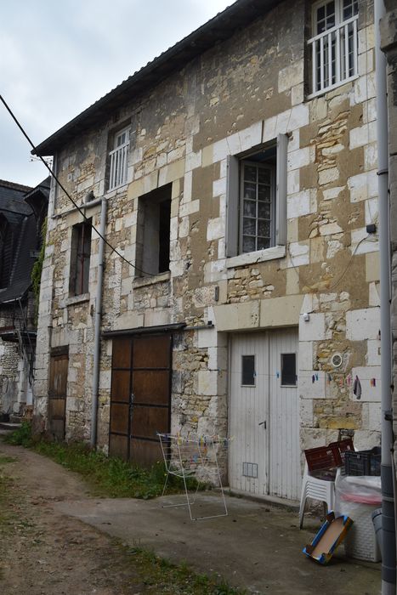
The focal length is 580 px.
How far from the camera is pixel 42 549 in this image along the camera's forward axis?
4648 mm

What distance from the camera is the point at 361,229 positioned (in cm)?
570

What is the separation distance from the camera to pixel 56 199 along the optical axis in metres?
11.7

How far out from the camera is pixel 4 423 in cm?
1429

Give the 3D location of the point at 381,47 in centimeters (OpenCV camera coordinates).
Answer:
(97, -132, 305)

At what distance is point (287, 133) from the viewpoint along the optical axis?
21.9 feet

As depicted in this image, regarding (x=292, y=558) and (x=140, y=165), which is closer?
(x=292, y=558)

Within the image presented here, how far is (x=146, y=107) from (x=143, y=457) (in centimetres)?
544

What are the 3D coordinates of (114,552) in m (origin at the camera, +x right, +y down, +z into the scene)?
(-0.66, 2.00, 4.53)

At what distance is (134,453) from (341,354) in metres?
3.99

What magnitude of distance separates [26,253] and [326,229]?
10.9m

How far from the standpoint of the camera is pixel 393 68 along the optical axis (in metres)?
3.01

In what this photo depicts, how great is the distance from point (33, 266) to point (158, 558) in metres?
10.5

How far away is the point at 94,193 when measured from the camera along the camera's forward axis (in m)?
10.4

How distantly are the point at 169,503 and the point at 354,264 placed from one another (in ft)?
10.7

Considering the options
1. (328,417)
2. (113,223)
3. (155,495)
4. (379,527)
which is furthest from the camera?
(113,223)

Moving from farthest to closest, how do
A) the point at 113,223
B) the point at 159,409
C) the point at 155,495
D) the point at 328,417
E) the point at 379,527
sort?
the point at 113,223, the point at 159,409, the point at 155,495, the point at 328,417, the point at 379,527

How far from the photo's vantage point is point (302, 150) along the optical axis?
646 centimetres

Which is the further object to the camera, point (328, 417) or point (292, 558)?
point (328, 417)

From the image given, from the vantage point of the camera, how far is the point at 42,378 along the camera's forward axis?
11.3 m

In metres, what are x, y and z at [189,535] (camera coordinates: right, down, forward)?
(-0.08, 2.10, 5.11)

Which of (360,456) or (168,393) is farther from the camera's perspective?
(168,393)

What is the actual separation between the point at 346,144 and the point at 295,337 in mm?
2128
